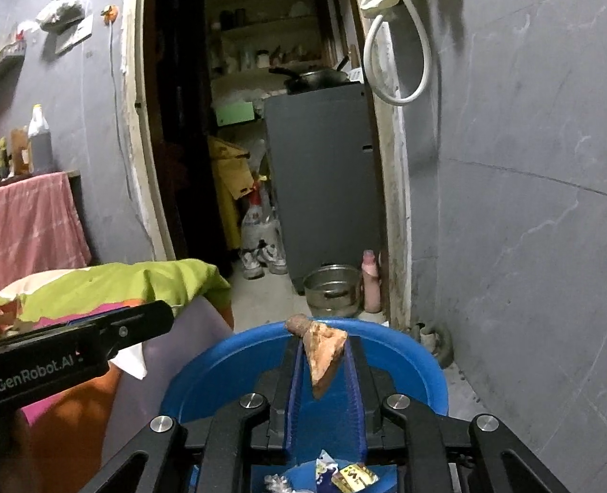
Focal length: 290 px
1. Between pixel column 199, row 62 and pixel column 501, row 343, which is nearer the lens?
Pixel column 501, row 343.
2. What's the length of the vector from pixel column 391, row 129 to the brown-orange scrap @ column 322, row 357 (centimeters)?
76.1 cm.
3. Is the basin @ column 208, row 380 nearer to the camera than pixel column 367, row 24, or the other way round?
The basin @ column 208, row 380.
